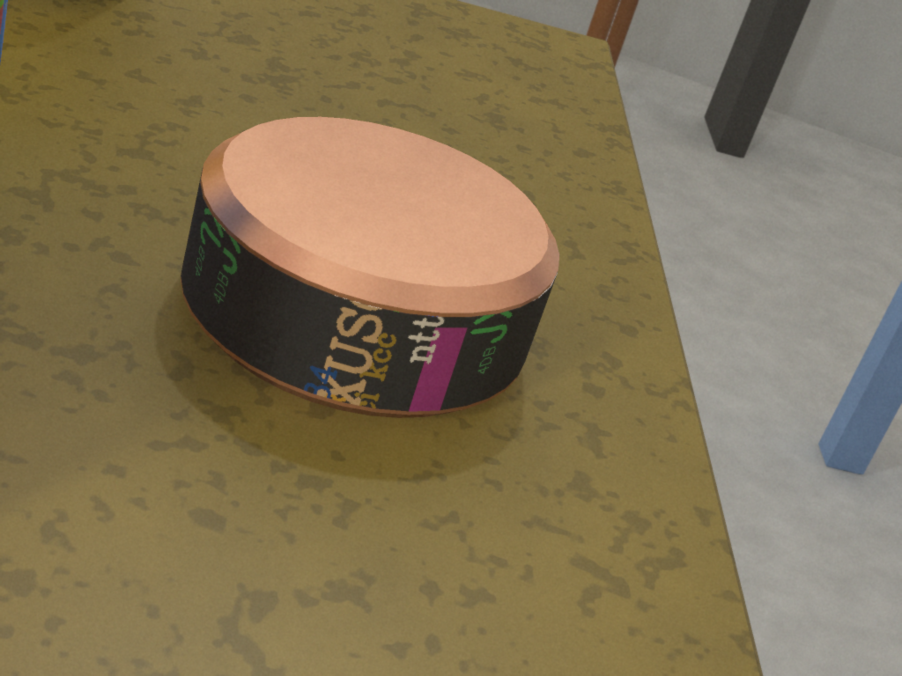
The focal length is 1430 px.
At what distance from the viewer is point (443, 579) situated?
277 millimetres

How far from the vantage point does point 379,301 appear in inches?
11.65

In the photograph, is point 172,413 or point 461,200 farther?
point 461,200

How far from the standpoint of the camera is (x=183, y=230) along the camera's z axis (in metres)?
0.36

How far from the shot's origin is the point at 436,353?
30.6 centimetres

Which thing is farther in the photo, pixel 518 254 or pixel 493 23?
pixel 493 23

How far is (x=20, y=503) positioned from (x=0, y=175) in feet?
0.41

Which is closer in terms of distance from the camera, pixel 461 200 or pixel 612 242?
pixel 461 200

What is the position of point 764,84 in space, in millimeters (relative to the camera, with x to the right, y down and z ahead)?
(579, -468, 2648)

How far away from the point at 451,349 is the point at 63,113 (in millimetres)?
154

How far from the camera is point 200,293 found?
318mm

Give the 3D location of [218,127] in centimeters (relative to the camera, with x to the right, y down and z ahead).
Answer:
(-6.7, -6.1, 41.6)

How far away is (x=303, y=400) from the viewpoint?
1.031 feet

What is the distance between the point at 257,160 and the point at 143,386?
60mm

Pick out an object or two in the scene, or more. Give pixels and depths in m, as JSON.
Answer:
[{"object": "can", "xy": [366, 267], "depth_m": 0.299}]

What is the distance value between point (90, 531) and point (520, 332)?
0.350 feet

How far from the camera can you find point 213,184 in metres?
0.32

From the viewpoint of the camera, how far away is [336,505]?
287mm
